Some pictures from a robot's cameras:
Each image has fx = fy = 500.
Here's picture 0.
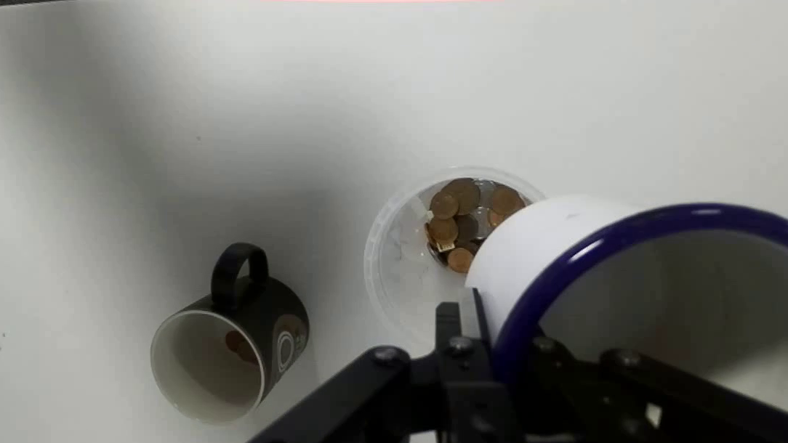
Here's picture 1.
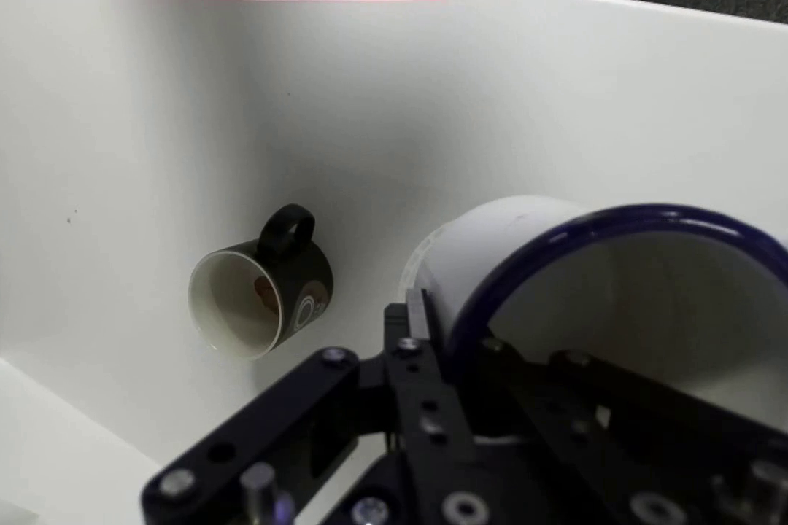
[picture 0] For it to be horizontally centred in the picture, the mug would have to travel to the left.
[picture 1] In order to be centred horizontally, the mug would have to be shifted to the right.
